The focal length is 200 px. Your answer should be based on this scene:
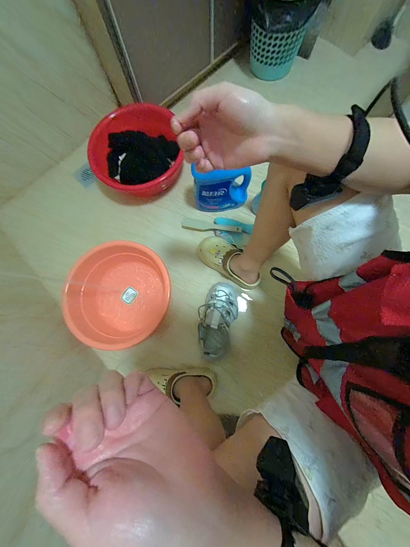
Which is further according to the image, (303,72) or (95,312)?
(303,72)

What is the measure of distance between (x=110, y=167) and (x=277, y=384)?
3.191 feet

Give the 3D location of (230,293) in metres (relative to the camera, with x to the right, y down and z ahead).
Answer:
(0.086, 0.068, 0.653)

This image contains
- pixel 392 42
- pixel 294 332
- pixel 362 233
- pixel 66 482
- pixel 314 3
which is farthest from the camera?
pixel 392 42

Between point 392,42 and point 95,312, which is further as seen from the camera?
point 392,42

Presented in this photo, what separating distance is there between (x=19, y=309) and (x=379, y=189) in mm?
848

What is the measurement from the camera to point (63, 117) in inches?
29.11

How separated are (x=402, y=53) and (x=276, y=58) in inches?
25.36

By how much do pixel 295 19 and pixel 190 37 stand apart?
387 mm

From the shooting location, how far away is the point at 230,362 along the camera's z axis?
65.9cm

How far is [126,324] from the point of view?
0.693 metres

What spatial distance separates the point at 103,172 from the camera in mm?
739

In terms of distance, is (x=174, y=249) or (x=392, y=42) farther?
(x=392, y=42)

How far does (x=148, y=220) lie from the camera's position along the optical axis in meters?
0.779

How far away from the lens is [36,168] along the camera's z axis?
790mm

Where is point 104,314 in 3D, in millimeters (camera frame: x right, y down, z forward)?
(-361, 147, 705)

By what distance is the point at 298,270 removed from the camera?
692 mm

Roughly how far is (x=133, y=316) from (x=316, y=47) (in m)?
1.341

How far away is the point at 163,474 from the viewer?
5.00 inches

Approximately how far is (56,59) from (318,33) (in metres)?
0.980

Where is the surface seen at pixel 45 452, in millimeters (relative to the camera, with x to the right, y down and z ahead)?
(-100, 112, 122)

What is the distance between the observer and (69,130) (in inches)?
30.67

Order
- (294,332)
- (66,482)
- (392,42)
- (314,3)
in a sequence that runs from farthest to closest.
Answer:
(392,42) > (314,3) > (294,332) > (66,482)
